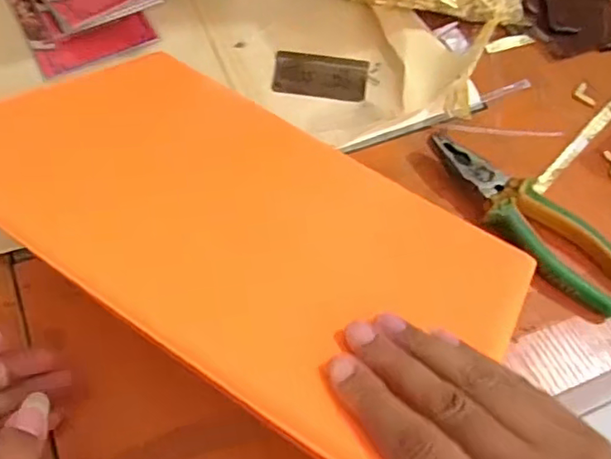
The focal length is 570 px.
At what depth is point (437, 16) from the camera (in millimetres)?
540

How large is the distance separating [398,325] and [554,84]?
344mm

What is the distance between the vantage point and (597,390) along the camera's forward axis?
1371 millimetres

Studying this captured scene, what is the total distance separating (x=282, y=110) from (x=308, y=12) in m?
0.124

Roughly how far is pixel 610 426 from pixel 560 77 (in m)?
1.122

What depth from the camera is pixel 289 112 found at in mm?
475

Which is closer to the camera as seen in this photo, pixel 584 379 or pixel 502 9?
pixel 584 379

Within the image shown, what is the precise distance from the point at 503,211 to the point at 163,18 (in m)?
0.338

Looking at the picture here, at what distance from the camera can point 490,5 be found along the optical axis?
0.521 metres

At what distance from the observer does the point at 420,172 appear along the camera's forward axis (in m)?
0.460

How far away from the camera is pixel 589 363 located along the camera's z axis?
1.290 feet

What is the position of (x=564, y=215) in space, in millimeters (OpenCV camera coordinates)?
(182, -9, 422)

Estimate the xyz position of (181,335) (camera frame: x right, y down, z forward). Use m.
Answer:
(-0.060, 0.051, 0.268)

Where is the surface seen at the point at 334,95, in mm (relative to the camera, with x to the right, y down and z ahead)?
(23, -114, 491)

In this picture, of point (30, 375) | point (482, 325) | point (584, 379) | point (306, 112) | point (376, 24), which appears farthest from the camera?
point (376, 24)

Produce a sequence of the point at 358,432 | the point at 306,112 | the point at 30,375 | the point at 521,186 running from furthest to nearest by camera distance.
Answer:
the point at 306,112 > the point at 521,186 > the point at 30,375 > the point at 358,432

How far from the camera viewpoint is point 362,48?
51.7cm

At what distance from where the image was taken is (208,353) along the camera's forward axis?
263 millimetres

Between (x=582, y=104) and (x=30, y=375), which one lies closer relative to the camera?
(x=30, y=375)

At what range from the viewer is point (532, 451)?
0.231 metres

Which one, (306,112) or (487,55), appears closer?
(306,112)

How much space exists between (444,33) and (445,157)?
15.8cm

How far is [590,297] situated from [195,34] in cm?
38.0
